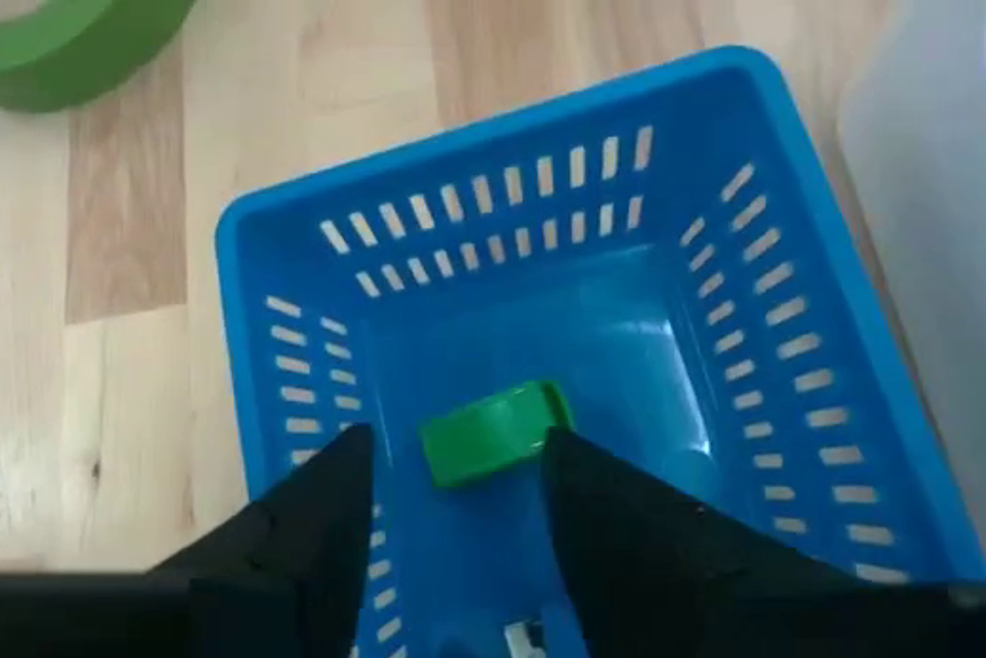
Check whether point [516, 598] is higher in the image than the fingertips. no
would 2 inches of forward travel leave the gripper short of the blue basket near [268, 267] no
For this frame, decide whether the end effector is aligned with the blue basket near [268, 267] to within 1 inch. no
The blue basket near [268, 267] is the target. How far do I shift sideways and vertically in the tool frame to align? left: 1.6 inches and up: 1.0 inches
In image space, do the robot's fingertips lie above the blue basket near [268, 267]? no
